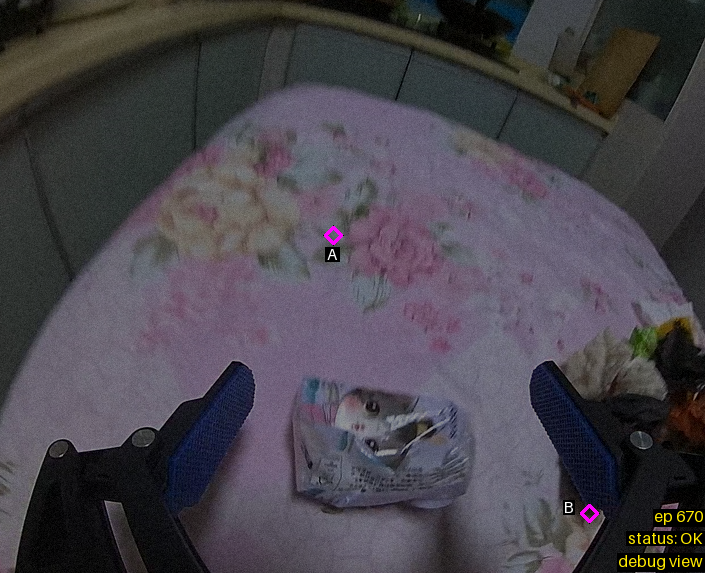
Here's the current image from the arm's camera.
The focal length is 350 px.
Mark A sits 0.243m from the camera.
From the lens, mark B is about 0.134m away.
